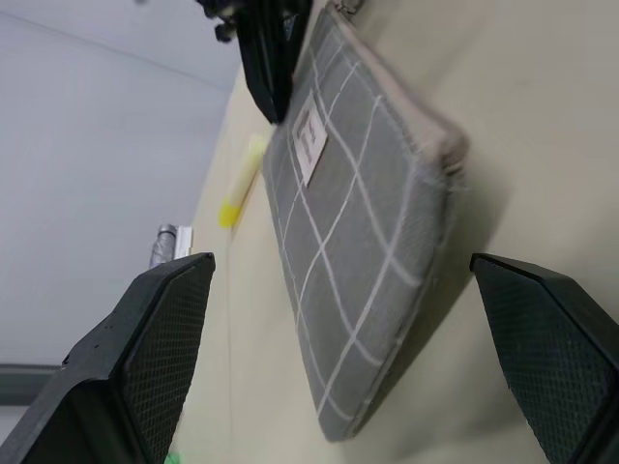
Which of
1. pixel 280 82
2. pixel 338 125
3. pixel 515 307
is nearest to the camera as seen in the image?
pixel 515 307

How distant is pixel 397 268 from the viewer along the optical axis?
0.10m

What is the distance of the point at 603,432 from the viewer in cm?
6.1

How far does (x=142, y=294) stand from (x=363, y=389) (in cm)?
8.1

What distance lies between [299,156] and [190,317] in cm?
13.5

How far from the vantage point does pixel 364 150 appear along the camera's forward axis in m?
0.13

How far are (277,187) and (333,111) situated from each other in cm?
7.4

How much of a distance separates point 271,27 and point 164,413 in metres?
0.21

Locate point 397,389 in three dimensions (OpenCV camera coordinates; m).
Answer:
(0.027, 0.050, 0.123)

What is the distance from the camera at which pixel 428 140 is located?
9.1 centimetres

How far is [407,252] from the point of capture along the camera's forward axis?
0.10m

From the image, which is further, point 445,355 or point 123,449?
point 445,355

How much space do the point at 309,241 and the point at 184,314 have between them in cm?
9.8

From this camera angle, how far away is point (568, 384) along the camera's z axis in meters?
0.07

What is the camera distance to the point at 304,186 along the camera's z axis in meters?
0.19

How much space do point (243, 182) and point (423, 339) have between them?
29.0 cm

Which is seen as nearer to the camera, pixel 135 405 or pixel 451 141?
pixel 135 405

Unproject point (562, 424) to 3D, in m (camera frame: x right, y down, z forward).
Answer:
(0.044, 0.034, 0.067)

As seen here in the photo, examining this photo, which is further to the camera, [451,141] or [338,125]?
[338,125]

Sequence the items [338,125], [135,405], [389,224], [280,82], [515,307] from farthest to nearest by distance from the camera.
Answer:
[280,82] → [338,125] → [389,224] → [515,307] → [135,405]

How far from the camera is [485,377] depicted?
97mm

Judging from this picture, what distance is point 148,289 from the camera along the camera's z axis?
0.233ft

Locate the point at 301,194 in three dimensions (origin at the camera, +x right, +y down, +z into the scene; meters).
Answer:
(-0.005, -0.020, 0.193)
